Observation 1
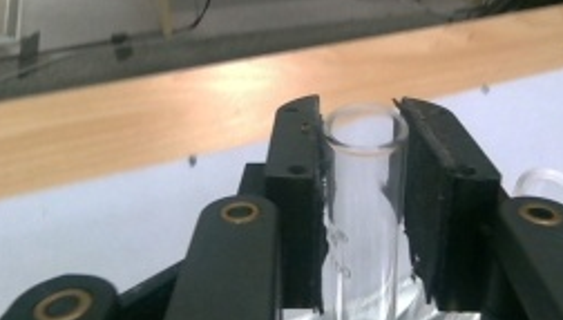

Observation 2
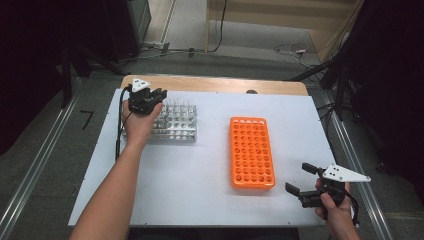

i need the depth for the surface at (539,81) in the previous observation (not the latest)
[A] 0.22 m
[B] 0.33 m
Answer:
B
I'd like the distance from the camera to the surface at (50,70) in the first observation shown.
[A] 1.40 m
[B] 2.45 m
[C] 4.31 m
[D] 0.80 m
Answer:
A
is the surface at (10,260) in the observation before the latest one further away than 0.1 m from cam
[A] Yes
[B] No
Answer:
A
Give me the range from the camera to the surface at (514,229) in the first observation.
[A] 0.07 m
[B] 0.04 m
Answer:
A
